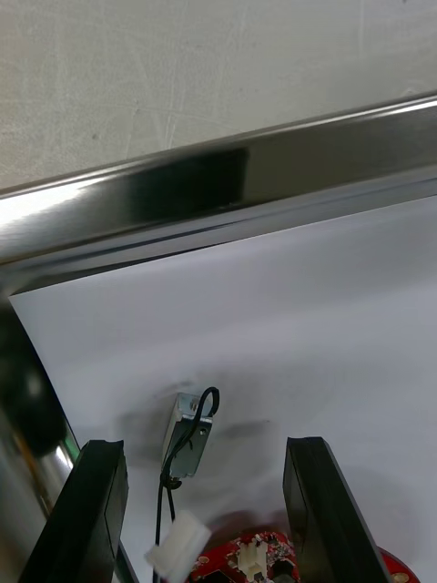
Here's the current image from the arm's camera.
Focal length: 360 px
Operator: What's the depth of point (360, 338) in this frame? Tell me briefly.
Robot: About 10.5 centimeters.
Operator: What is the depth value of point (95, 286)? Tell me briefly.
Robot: About 9.4 centimeters.
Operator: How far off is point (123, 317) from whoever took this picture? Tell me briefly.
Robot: Roughly 9.8 centimeters.
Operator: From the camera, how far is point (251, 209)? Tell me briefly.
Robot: About 6.5 centimeters.
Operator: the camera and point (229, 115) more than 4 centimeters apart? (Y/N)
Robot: Y.
